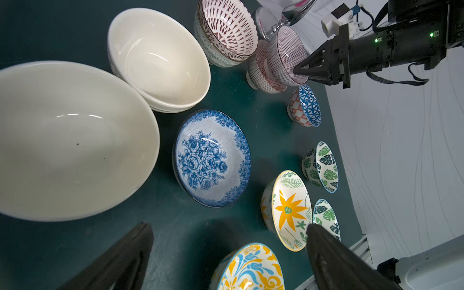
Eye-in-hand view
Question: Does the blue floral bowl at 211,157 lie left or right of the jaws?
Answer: Left.

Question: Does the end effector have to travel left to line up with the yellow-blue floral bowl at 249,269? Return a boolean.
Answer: False

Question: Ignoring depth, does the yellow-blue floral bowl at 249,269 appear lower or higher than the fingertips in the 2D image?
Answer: Lower.

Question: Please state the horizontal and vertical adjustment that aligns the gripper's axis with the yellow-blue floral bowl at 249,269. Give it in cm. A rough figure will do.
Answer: Right: 3 centimetres; down: 18 centimetres.

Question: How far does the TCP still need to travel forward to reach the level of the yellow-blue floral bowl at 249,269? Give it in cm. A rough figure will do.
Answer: ~7 centimetres.

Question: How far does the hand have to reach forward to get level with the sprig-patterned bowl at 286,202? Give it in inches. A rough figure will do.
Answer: ~7 inches.

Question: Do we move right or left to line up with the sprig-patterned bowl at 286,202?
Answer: Right.

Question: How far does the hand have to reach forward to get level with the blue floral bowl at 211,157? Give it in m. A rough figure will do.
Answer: ~0.15 metres.

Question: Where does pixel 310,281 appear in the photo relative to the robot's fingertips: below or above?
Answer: Below.

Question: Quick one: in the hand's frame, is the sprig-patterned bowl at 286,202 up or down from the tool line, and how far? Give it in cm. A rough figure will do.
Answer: Down: 17 centimetres.

